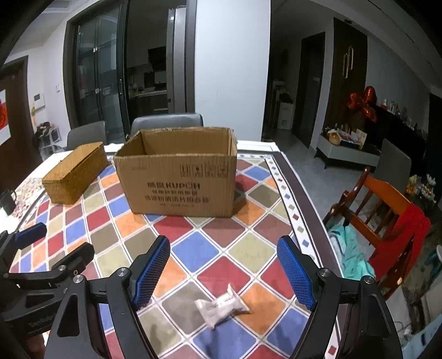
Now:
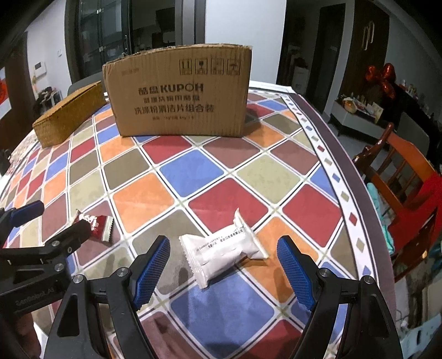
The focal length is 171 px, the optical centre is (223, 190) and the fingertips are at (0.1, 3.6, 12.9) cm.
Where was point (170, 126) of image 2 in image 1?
[174, 210]
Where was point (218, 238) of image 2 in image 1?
[219, 302]
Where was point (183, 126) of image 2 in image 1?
[185, 210]
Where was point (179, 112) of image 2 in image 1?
[182, 202]
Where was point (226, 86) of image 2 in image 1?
[218, 185]
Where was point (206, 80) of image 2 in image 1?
[201, 181]
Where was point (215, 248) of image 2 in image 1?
[217, 307]
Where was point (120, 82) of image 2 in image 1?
[131, 175]
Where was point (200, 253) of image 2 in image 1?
[209, 310]
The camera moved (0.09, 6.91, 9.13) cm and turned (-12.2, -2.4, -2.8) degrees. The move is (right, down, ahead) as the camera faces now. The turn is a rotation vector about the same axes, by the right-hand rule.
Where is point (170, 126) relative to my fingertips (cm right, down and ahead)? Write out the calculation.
In image 1: (174, 210)
Lens distortion: too large to triangulate
Depth ~ 25.7 cm
Right of the camera ~ -8.8 cm
Down from the camera ~ -10.6 cm
From the fingertips = (right, down, depth) - fingertips = (-8.8, -10.6, 25.7) - (0.1, 3.6, 12.9) = (-8.9, -14.2, 12.8) cm
Between the fingers? no
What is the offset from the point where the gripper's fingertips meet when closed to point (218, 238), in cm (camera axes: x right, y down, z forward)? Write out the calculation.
In image 1: (219, 302)
Lens distortion: too large to triangulate
Depth ~ 13.3 cm
Right of the camera ~ -0.4 cm
Down from the camera ~ 3.9 cm
From the fingertips = (right, down, depth) - fingertips = (-0.4, 3.9, 13.3) - (0.1, 3.6, 12.9) = (-0.5, 0.3, 0.4) cm
Between the fingers? yes
